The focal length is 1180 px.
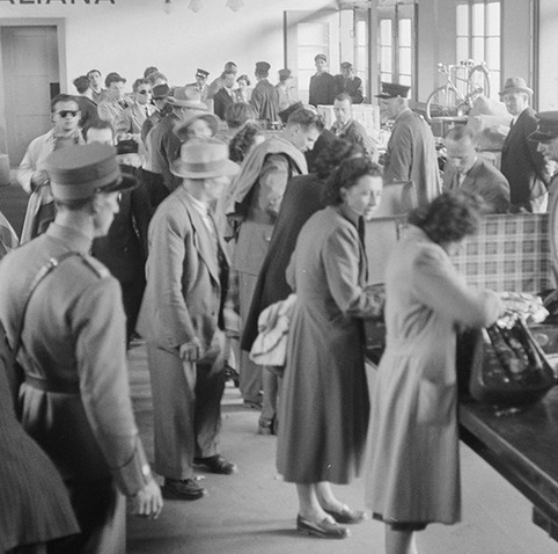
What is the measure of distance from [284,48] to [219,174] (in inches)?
568

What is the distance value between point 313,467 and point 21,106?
15.1m

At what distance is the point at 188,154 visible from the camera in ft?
16.3

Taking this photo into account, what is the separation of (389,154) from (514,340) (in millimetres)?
4267

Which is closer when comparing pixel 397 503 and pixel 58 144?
pixel 397 503

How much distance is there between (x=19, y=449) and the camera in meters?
2.98

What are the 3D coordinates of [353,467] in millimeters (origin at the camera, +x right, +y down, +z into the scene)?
(300, 764, 4769)

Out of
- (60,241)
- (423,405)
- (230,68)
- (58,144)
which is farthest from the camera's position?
(230,68)

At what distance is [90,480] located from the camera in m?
3.30

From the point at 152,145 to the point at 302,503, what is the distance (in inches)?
142

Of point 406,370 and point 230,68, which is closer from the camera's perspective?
point 406,370

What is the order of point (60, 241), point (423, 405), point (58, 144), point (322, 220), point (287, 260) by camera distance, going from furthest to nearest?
point (58, 144) > point (287, 260) > point (322, 220) > point (423, 405) > point (60, 241)

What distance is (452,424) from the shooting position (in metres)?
3.76

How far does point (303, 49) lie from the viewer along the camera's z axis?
62.9 ft

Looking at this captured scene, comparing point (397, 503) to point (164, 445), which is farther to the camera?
point (164, 445)

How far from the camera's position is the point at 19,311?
3174 millimetres

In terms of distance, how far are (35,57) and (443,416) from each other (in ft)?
52.3

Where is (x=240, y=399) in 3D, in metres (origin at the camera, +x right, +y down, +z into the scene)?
(-0.22, 0.69, 6.77)

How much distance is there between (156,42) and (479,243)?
14596mm

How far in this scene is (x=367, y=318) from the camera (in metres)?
4.53

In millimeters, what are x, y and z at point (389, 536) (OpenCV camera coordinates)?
(376, 878, 4040)

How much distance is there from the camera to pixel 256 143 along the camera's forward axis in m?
6.77

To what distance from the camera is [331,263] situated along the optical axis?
14.6 feet
